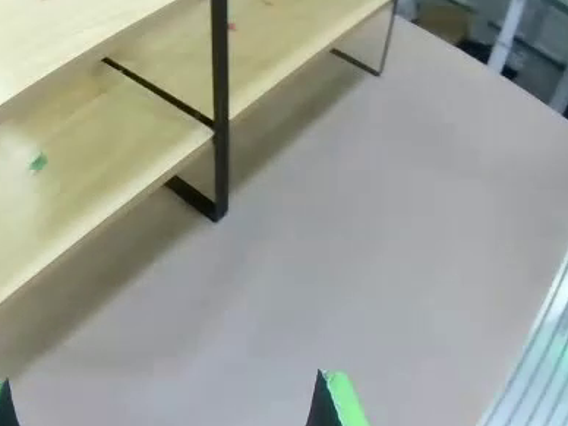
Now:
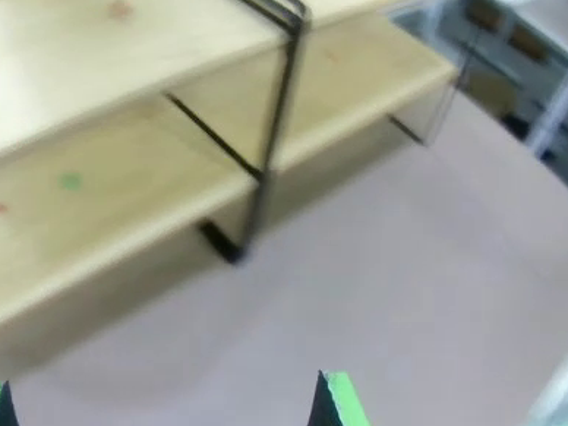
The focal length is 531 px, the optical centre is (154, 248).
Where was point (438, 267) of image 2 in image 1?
[413, 186]
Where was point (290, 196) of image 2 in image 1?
[257, 146]
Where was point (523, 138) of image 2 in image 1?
[485, 61]
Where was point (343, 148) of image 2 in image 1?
[300, 92]
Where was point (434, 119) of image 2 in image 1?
[385, 50]
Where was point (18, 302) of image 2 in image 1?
[8, 283]
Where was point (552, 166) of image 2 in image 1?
[517, 82]
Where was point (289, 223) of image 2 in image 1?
[259, 171]
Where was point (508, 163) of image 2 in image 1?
[470, 83]
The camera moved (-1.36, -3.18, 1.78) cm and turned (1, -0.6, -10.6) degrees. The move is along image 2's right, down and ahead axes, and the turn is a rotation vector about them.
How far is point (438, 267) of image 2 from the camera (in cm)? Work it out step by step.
In image 1: (413, 186)
Lens distortion: too large to triangulate
Depth by eye ≈ 66.0 cm
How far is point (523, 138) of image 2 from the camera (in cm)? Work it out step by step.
In image 1: (485, 61)
Lens distortion: too large to triangulate
Depth by eye ≈ 199.7 cm
